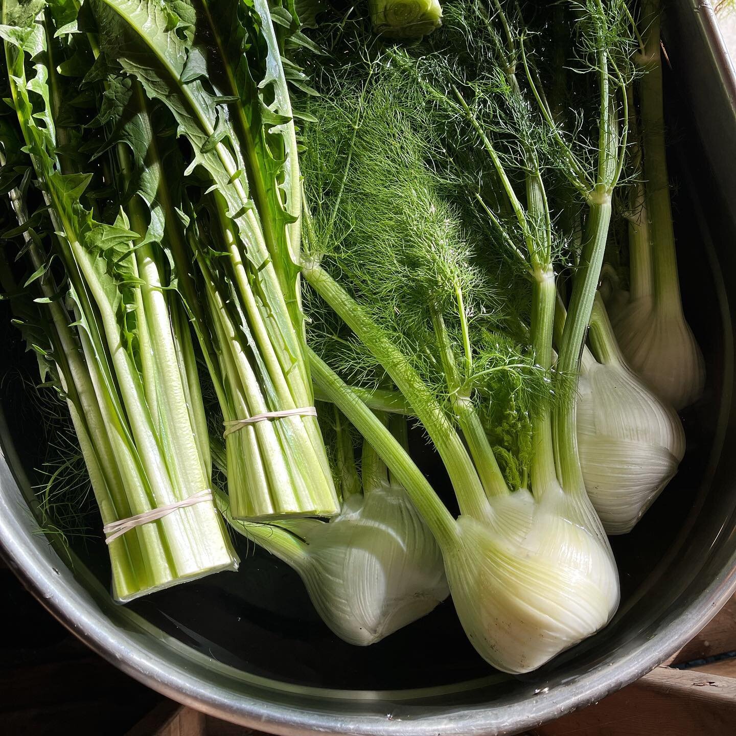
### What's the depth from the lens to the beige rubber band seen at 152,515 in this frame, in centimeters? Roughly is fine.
Approx. 47 cm.

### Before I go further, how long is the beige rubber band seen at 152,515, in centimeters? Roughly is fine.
Approx. 6 cm.

